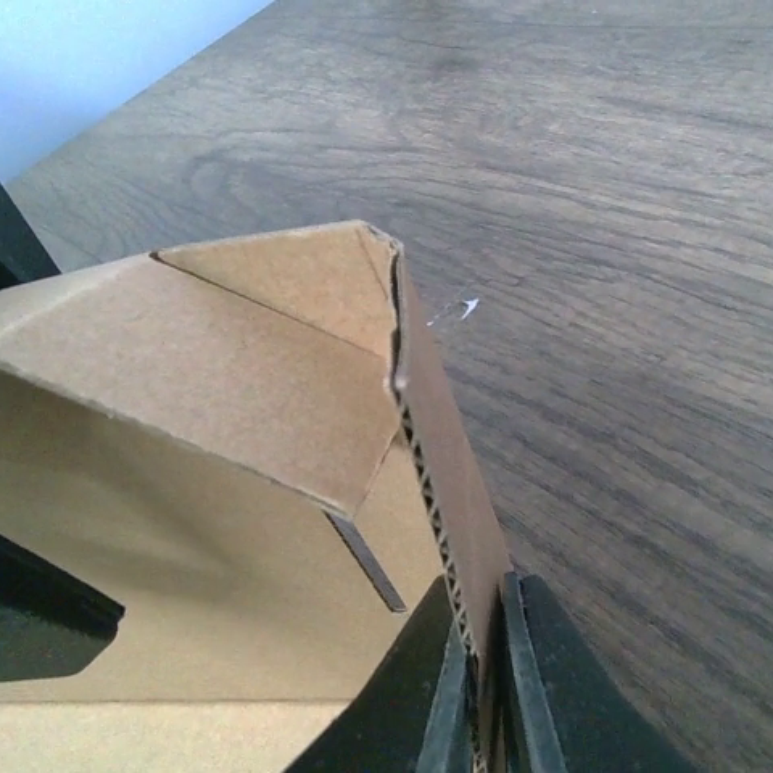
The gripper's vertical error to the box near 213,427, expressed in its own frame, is 0.040 m up.
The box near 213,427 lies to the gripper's left.
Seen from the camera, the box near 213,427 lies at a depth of 0.066 m.
